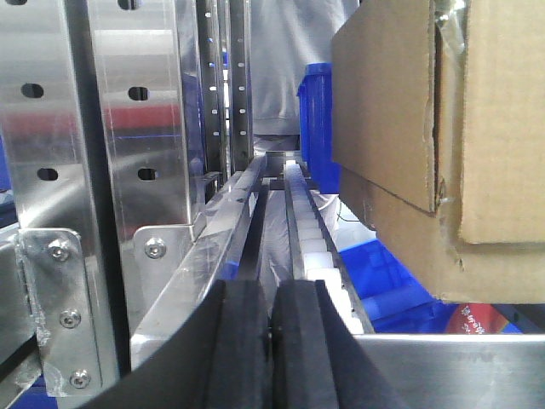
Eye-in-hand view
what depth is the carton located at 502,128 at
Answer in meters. 0.202
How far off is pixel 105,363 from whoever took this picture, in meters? 0.294
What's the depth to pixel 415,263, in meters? 0.260
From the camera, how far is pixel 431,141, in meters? 0.221
